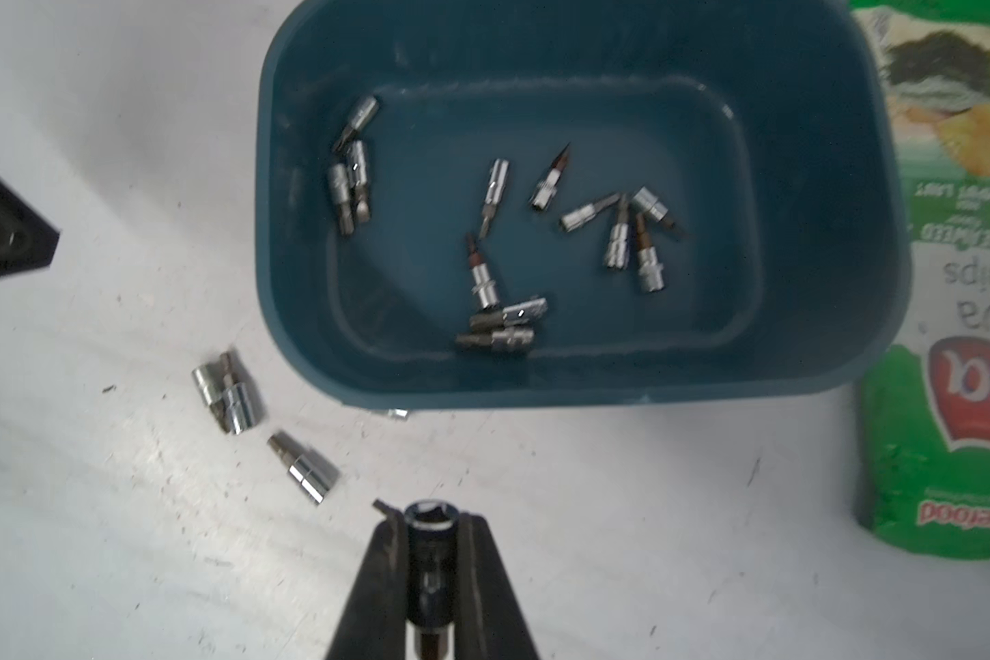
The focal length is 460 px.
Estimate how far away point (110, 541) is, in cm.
21.5
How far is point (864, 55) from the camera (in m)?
0.18
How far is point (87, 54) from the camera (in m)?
0.25
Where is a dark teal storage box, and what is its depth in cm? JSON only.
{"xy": [696, 67], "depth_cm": 24.2}
